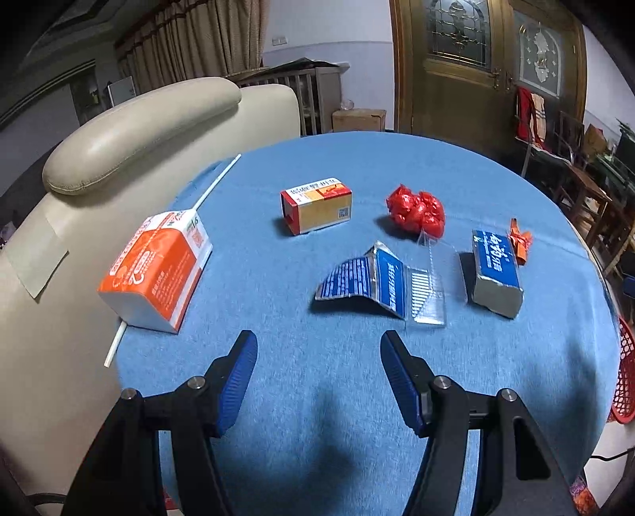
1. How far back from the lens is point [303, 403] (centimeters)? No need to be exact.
I'd say 17 centimeters.
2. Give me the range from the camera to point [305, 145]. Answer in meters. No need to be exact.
Roughly 0.56 meters.
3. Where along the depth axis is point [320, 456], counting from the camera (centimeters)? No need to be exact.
I'd say 14 centimeters.
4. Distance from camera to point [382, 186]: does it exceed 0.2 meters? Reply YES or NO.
YES.
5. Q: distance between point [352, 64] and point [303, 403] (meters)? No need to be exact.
2.72 meters or so.
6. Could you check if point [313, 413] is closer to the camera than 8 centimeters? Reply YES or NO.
NO.
